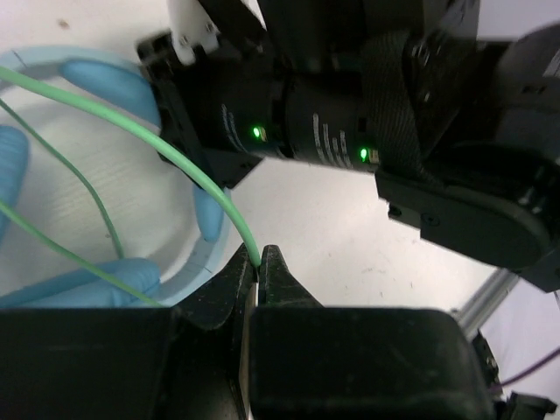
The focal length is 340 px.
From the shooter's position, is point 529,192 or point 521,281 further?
point 521,281

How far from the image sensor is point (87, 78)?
0.201 m

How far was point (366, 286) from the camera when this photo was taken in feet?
1.304

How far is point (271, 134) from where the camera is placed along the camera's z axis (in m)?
0.162

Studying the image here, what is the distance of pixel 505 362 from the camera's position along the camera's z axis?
0.513m

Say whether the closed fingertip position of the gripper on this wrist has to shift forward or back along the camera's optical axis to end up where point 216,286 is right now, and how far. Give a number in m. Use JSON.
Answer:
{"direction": "back", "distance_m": 0.054}

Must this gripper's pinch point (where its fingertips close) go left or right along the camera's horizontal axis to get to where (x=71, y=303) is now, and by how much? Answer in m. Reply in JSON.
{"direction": "left", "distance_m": 0.105}

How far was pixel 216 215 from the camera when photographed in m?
0.248

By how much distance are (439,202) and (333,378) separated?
0.092 metres

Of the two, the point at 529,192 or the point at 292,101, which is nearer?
the point at 529,192

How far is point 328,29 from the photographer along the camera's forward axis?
119mm

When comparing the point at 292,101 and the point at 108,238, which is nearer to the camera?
the point at 292,101

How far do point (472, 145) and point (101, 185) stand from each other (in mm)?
264

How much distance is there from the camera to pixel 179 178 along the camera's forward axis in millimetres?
305

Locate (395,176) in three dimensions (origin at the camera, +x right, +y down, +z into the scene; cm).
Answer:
(4.1, -1.2, 11.5)

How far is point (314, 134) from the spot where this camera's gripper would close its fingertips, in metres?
0.055

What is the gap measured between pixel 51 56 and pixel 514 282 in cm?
64.2

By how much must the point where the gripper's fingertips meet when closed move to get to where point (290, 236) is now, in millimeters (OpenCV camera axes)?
(23, 7, 205)

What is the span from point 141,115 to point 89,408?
9.01 inches

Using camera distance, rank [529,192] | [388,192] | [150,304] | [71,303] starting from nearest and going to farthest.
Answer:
[529,192] < [388,192] < [71,303] < [150,304]

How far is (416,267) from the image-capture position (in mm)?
437

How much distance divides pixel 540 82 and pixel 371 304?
0.334 metres

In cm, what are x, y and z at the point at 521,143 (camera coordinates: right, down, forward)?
(6.8, -1.9, 9.3)

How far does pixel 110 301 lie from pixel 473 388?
0.203m

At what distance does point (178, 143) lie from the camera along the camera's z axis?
21.7 centimetres

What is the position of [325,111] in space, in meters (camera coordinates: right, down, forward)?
(0.021, -0.041, 0.138)

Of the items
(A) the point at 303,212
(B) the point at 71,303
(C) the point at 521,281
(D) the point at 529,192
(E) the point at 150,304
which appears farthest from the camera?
(C) the point at 521,281
